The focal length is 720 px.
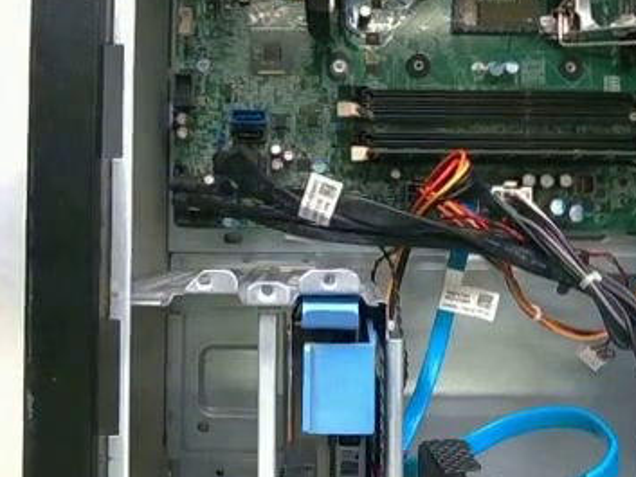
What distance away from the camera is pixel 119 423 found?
0.651ft

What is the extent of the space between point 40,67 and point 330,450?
13.6 centimetres

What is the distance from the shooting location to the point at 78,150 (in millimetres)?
191

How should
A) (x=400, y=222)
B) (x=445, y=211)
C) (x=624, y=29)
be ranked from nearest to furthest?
(x=400, y=222), (x=445, y=211), (x=624, y=29)

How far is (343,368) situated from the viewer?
0.208 metres

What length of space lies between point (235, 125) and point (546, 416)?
189 millimetres

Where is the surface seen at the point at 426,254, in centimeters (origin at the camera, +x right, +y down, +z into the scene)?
(5.4, 0.8, 35.9)

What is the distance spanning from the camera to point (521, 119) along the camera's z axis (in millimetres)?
336

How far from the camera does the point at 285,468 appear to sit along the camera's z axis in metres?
0.214

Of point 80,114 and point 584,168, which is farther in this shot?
point 584,168

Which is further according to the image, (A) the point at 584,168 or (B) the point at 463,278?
(A) the point at 584,168

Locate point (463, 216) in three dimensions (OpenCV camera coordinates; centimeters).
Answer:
(6.0, -0.9, 29.3)

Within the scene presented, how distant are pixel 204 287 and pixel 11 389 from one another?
21.4 cm

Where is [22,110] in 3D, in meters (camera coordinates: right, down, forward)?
(-0.152, -0.066, 0.364)

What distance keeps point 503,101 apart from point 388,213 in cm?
10.6

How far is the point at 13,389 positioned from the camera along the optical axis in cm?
36.9

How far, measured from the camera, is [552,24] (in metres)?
0.341

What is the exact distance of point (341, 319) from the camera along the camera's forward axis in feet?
0.668

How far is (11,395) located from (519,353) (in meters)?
0.259

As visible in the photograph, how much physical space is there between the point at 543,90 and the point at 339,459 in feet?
0.688

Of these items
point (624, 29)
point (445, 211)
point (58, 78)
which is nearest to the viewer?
point (58, 78)

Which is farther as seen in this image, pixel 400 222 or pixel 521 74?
pixel 521 74

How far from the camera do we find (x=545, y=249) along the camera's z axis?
0.290 metres
